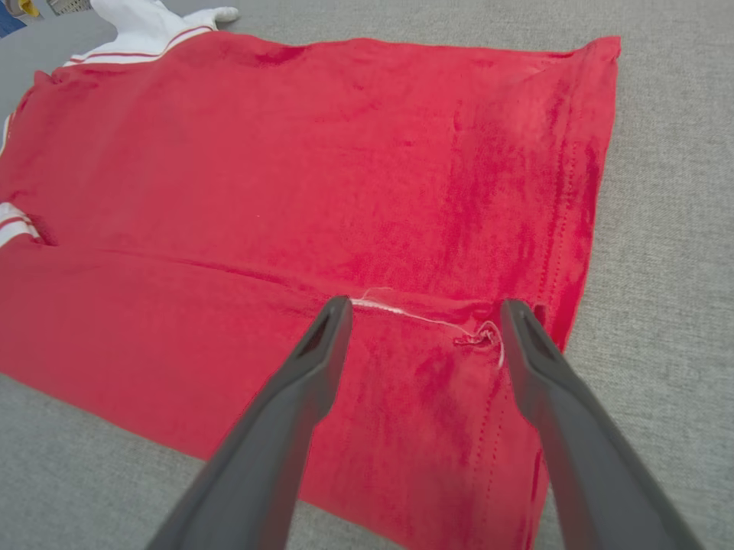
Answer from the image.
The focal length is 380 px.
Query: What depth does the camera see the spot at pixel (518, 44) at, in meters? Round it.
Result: Its depth is about 0.20 meters.
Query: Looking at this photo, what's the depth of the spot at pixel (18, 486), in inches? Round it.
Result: The camera is 7 inches from the spot at pixel (18, 486).
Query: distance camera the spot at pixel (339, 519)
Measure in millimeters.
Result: About 133 millimeters.
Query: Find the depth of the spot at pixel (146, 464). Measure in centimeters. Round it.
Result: The depth is 17 centimeters.
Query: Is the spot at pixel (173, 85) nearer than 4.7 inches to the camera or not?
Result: No.
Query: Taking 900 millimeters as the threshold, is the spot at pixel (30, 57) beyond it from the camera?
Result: No.
